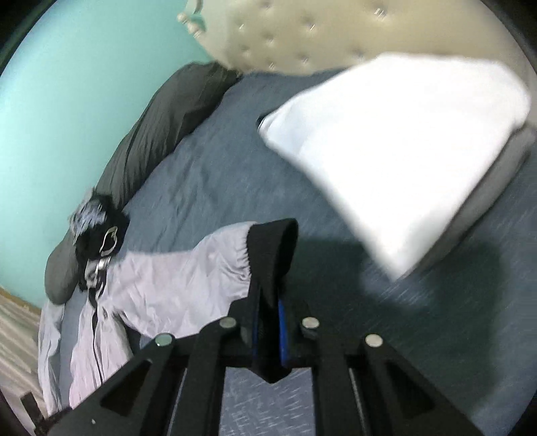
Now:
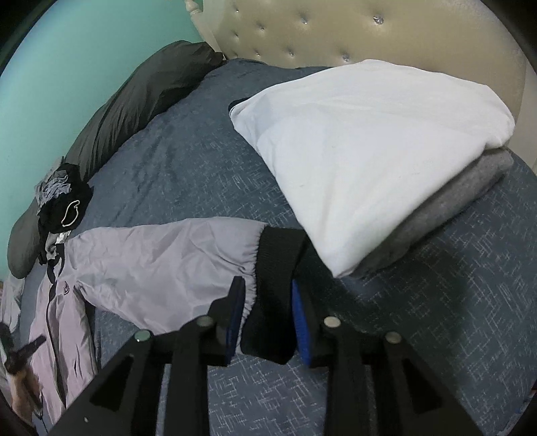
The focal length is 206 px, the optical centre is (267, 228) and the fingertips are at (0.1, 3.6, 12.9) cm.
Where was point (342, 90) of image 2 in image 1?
[368, 93]
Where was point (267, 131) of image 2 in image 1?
[307, 141]
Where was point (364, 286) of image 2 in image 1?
[419, 284]
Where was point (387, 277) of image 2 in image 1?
[439, 273]
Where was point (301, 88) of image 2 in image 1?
[326, 93]
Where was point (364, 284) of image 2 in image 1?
[419, 282]
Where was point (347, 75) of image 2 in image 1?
[369, 74]
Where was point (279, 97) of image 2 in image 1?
[308, 105]
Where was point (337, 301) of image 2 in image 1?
[391, 304]
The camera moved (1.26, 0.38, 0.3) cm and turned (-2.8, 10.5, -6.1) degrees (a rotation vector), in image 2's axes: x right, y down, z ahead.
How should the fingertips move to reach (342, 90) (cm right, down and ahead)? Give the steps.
Same point in image 1: (368, 93)
Lens distortion: too large to triangulate
Estimated depth: about 16.2 cm
Right of the camera: about 7.5 cm
Down from the camera: about -13.8 cm
From the fingertips = (right, down, depth) - fingertips = (7.5, -13.8, 16.2) - (0.1, 3.6, 12.9) = (7.4, -17.4, 3.3) cm
If I closed now, would that point be between the fingertips? no
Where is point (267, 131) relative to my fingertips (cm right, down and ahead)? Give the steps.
Same point in image 1: (307, 141)
Lens distortion: too large to triangulate
Estimated depth: about 17.2 cm
Right of the camera: about 0.0 cm
Down from the camera: about -8.7 cm
From the fingertips = (right, down, depth) - fingertips = (0.0, -8.7, 17.2) - (0.1, 3.6, 12.9) = (-0.1, -12.3, 4.3) cm
If I closed now, would that point be between the fingertips? no
